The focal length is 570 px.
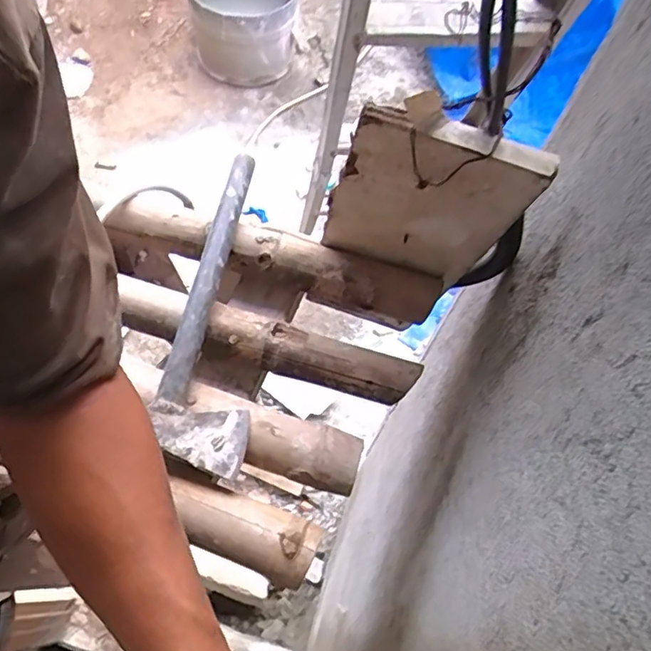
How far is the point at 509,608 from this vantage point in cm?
28.9

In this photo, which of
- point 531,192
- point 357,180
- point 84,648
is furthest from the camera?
point 84,648

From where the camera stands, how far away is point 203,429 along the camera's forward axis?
427 mm

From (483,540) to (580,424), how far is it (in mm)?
134

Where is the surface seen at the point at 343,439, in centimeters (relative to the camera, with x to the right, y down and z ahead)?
(1.4, 9.0, 45.1)

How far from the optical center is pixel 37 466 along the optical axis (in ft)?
1.014

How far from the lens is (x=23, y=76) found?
0.206m

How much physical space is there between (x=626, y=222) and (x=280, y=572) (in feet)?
1.027

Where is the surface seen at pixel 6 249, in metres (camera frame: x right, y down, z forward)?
(-0.138, -0.033, 0.245)

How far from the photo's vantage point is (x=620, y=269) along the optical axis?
279mm

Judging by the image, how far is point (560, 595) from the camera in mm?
241

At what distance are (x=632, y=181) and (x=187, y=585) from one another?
1.044 ft

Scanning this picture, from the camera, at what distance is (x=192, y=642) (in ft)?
0.963

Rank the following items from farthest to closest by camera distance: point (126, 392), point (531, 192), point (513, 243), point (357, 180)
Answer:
point (513, 243) → point (357, 180) → point (531, 192) → point (126, 392)

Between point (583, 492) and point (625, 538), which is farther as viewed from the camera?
point (583, 492)

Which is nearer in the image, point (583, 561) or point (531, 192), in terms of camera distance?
point (583, 561)

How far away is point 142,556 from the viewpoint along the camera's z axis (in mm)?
303

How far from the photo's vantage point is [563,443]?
287 mm

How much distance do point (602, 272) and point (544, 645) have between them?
0.597 ft

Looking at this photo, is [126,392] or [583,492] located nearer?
[583,492]

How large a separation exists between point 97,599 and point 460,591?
8.98 inches

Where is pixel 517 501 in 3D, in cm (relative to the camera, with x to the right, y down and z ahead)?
(11.0, 10.1, 32.8)

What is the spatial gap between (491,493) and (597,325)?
0.480 ft
